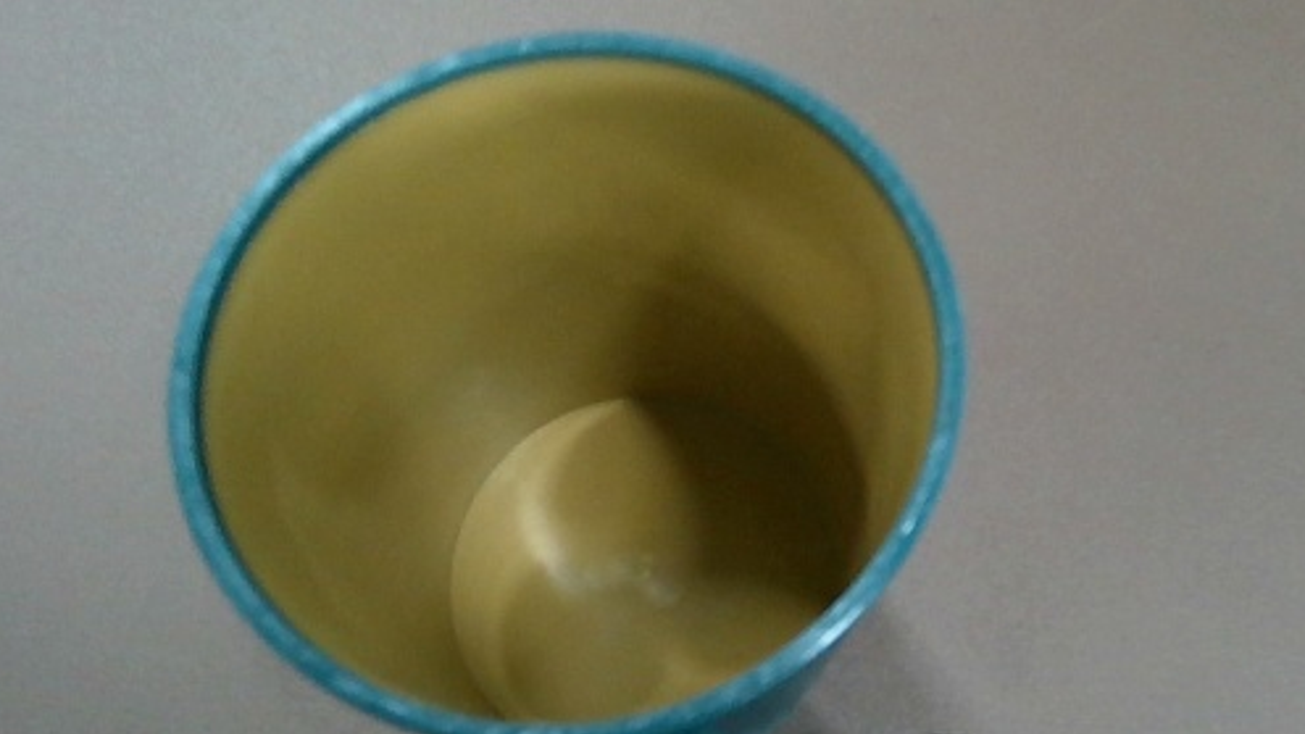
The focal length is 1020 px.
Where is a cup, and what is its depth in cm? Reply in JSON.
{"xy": [566, 359], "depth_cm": 17.6}
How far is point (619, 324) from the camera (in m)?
0.17
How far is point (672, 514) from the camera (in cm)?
19.5
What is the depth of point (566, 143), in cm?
12.7
